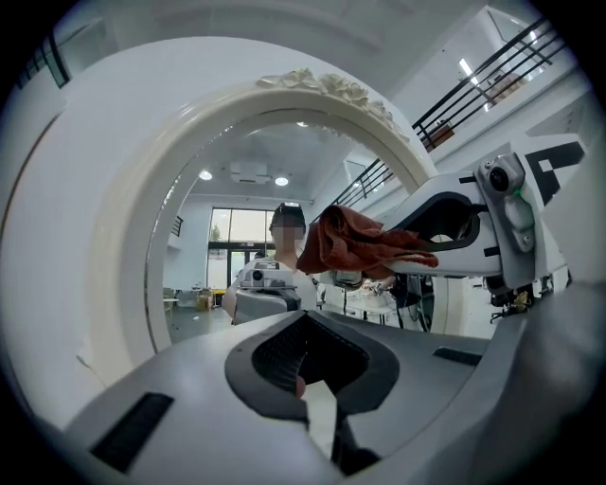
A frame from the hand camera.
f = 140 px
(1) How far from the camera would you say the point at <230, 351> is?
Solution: 5.1 cm
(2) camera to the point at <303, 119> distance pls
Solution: 20.9 cm
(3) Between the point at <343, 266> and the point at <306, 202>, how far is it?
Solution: 711.0 cm
